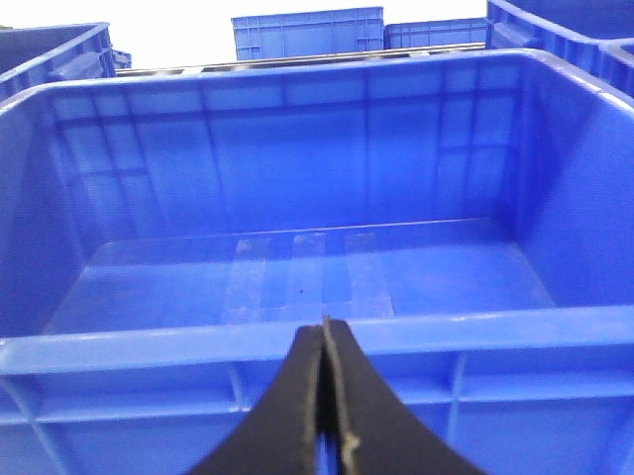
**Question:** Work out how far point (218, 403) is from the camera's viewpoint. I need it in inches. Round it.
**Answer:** 6 inches

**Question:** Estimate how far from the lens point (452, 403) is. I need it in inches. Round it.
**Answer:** 6 inches

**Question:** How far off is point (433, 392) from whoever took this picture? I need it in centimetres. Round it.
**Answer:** 15 centimetres

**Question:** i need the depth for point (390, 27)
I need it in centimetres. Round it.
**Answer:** 127 centimetres

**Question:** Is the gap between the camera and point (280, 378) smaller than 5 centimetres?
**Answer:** Nope

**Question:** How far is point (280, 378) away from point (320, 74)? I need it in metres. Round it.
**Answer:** 0.34 metres

